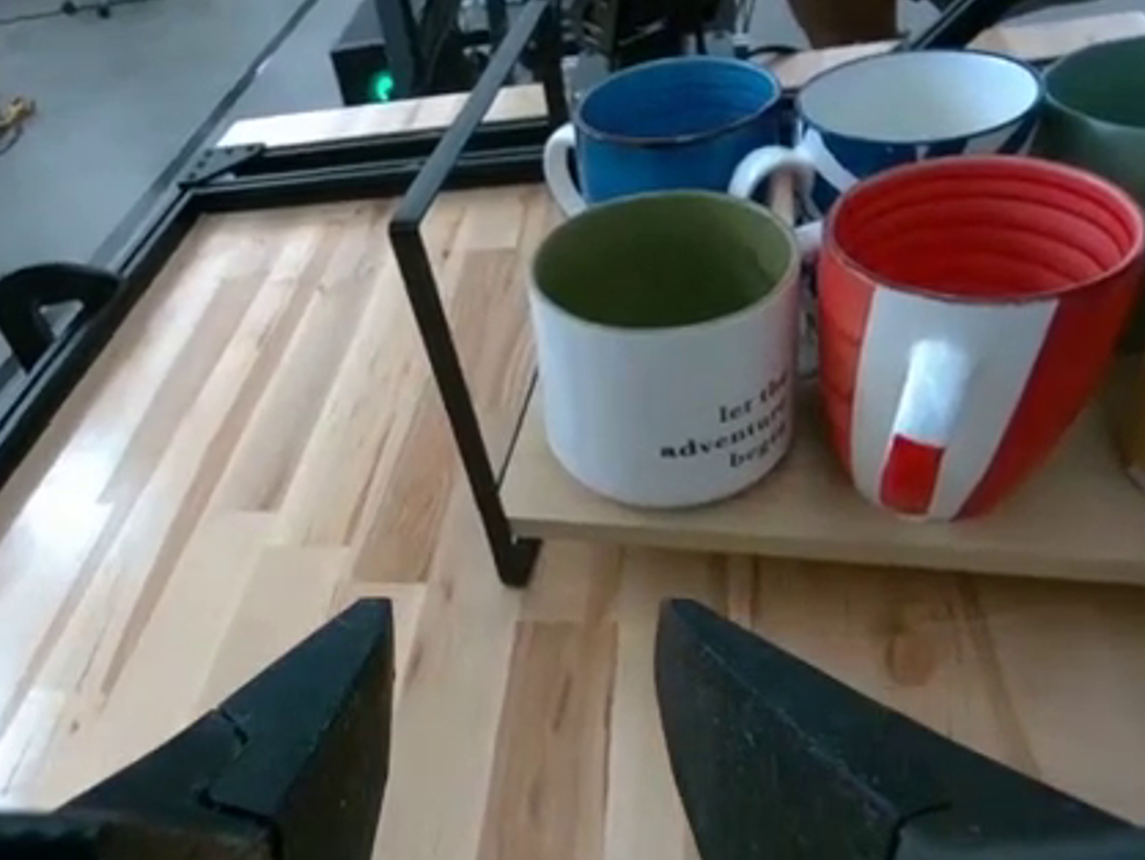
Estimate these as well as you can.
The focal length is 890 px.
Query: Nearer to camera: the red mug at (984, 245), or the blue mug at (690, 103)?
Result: The red mug
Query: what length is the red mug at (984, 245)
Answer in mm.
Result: 117mm
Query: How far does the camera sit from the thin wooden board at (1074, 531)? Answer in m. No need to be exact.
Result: 0.31m
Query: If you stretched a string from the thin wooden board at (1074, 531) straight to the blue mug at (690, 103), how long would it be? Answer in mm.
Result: 232mm
